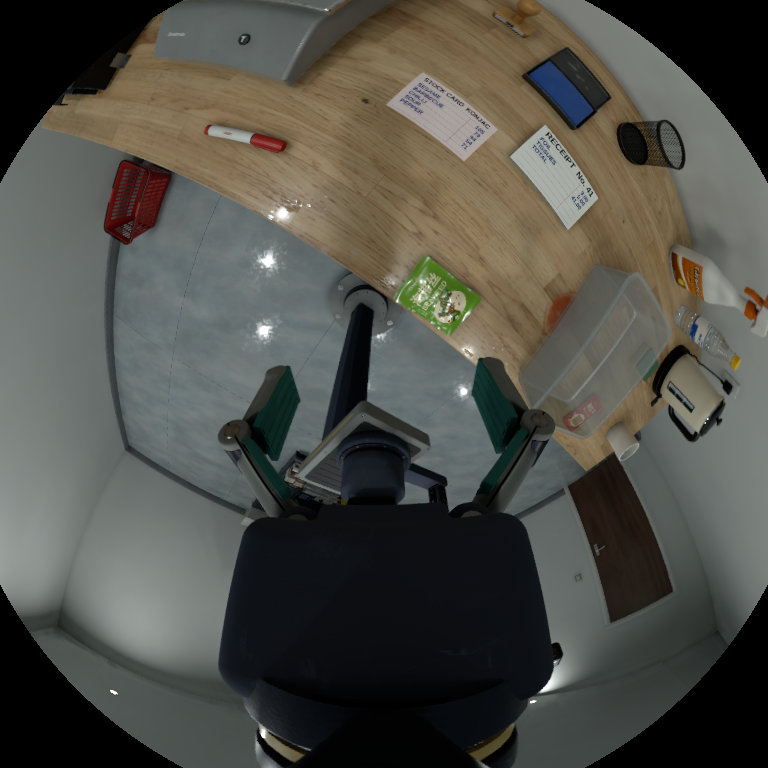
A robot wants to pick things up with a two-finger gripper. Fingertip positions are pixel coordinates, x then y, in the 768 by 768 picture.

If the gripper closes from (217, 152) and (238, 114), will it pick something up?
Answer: Yes

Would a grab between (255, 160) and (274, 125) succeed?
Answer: Yes

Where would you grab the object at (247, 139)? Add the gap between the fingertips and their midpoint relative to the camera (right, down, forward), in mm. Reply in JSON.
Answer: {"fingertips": [[239, 149], [251, 125]], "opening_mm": 39, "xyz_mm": [-185, -328, 200]}

